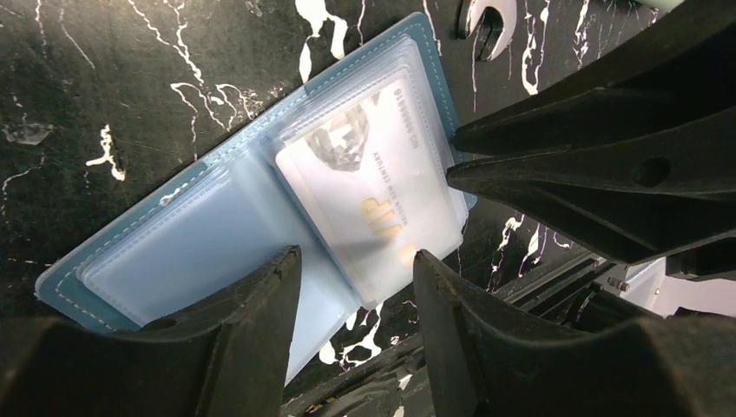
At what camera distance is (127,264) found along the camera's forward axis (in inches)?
4.54

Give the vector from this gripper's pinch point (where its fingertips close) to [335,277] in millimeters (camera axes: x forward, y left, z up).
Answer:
(14, 9, -11)

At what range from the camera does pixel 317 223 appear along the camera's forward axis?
14.2 cm

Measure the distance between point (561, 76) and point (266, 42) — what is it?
0.190 m

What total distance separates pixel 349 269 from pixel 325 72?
0.078 meters

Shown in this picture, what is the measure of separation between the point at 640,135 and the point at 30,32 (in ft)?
0.612

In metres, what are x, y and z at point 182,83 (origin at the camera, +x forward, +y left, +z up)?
(0.112, 0.054, 0.039)

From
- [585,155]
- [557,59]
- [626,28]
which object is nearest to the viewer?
[585,155]

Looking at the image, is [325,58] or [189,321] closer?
[189,321]

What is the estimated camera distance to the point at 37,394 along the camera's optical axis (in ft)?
0.111

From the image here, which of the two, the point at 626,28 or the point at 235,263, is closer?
the point at 235,263

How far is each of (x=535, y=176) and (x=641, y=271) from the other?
462mm

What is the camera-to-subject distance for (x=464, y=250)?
22.9cm

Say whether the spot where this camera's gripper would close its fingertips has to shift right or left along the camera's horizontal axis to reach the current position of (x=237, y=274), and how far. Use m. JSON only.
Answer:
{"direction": "left", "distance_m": 0.043}

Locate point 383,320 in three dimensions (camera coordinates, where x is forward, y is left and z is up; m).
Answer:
(0.205, -0.012, -0.059)

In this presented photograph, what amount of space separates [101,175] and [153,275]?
1.36 inches

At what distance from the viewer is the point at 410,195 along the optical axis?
159 millimetres

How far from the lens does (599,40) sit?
240 mm

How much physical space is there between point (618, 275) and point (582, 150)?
1.238 feet

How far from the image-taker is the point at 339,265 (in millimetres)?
156

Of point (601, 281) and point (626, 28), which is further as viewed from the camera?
point (601, 281)

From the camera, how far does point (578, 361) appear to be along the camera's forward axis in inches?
1.70

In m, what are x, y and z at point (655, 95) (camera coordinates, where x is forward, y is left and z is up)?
(0.116, -0.092, 0.036)

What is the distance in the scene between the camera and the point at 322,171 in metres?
0.135

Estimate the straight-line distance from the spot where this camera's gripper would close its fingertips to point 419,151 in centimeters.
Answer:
5.0

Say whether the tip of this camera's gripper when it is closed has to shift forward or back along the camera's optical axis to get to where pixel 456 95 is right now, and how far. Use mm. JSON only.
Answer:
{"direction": "forward", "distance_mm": 31}

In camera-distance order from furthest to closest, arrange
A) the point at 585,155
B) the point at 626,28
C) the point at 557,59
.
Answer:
the point at 626,28 → the point at 557,59 → the point at 585,155
